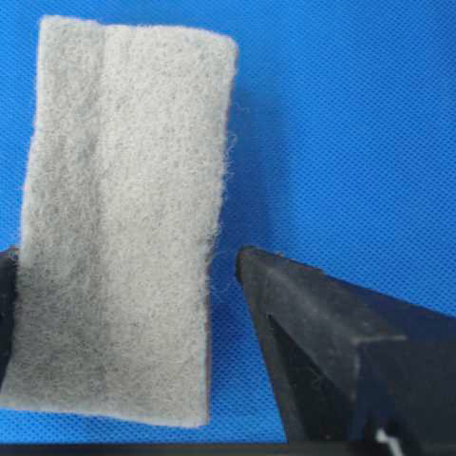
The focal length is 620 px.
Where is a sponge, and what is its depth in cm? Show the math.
Pixel: (124, 218)
Opposite edges: (103, 415), (145, 27)
Size in pixels = √((145 - 103)² + (415 - 27)²) = 390 px
Actual size ≈ 10.3 cm
Depth = focal length × actual size / size in pixels = 620 × 10.3 / 390 = 16.4 cm
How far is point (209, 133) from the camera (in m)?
0.166
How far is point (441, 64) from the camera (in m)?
0.204
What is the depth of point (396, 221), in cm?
19.4
